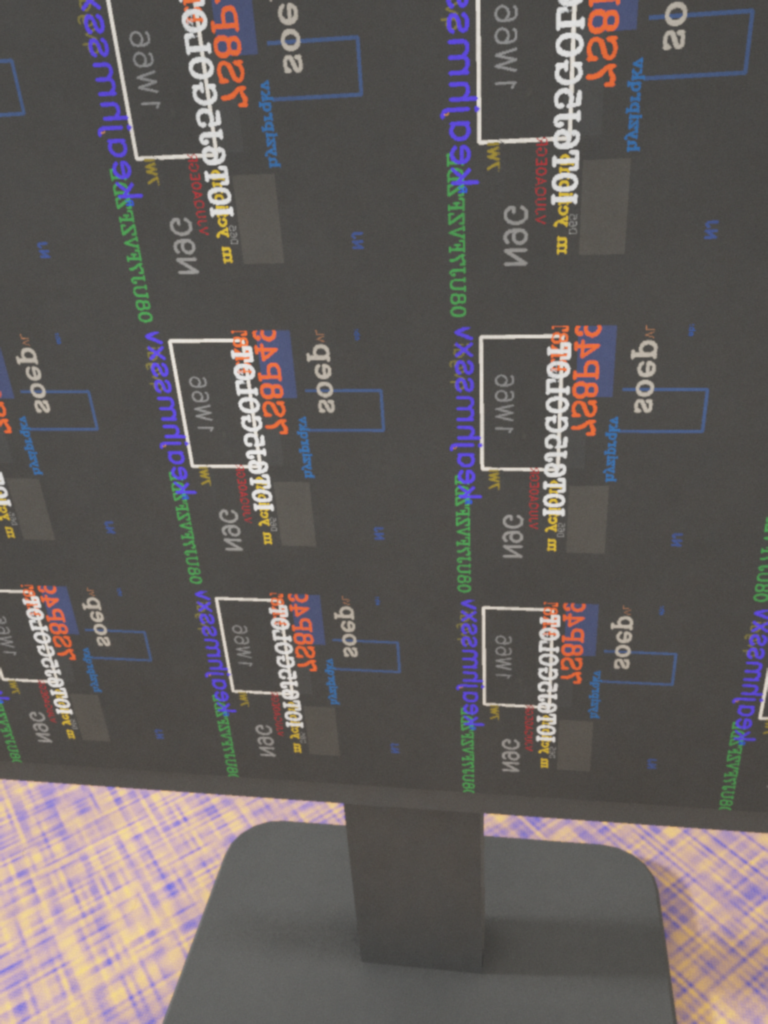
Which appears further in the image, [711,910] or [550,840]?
[550,840]

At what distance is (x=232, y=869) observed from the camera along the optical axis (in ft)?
1.504

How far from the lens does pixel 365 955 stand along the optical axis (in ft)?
1.332

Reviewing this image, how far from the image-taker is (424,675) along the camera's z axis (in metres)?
0.310

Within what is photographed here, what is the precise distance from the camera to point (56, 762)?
14.14 inches

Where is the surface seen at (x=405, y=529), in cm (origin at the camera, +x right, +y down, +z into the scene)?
(0.7, 0.6, 28.3)

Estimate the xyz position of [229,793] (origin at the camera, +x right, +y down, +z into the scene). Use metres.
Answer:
(-0.061, 0.111, 0.354)

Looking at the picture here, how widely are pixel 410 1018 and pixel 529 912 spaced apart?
76 mm

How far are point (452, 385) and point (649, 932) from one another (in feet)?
0.973

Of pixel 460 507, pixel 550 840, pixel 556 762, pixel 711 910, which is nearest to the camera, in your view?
pixel 460 507

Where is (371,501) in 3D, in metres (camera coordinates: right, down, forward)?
(-0.004, -0.003, 0.280)

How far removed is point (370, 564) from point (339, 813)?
25.9 centimetres

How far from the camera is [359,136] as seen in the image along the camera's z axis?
8.99 inches

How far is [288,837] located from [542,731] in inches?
8.45

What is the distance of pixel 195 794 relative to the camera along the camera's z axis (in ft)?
1.702

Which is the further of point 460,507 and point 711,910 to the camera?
point 711,910

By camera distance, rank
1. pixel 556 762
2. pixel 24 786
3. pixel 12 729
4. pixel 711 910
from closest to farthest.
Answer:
pixel 556 762 → pixel 12 729 → pixel 711 910 → pixel 24 786

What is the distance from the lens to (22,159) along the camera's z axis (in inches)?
9.61

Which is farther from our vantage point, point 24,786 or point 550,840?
point 24,786

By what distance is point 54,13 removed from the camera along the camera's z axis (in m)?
0.225

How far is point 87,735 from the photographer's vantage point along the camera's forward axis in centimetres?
34.9

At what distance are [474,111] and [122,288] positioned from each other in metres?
0.110
